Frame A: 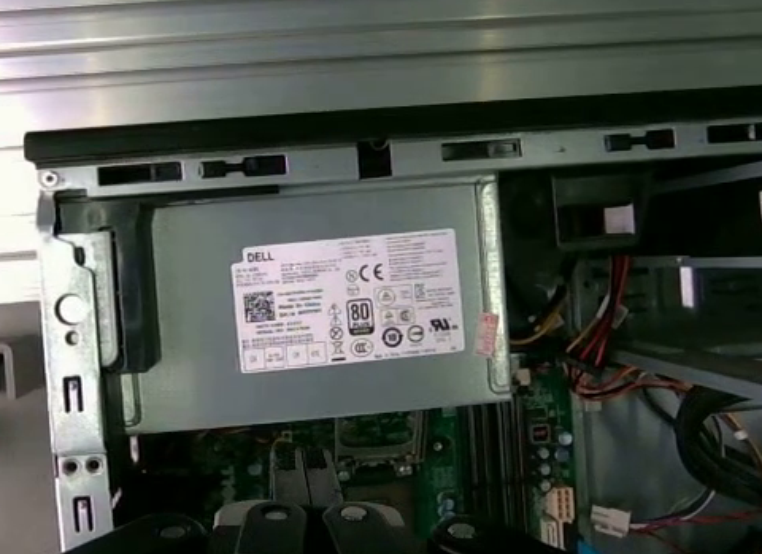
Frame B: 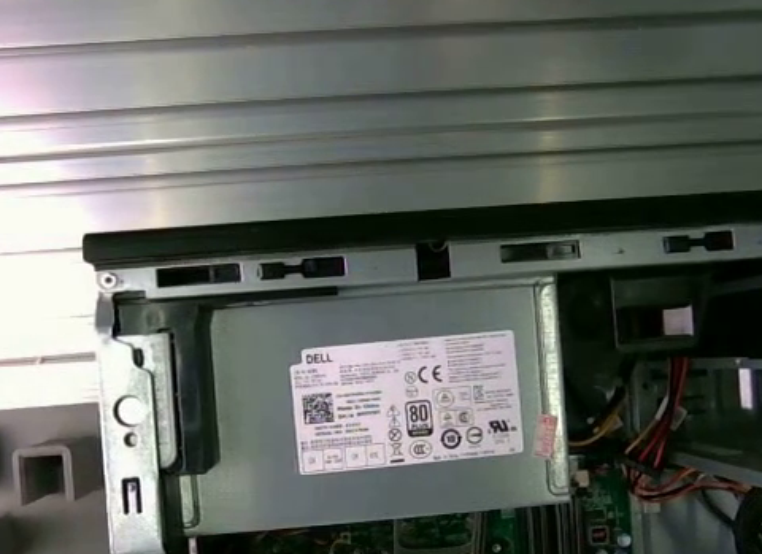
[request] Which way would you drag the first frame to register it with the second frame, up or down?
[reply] down
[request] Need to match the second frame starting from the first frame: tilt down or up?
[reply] up
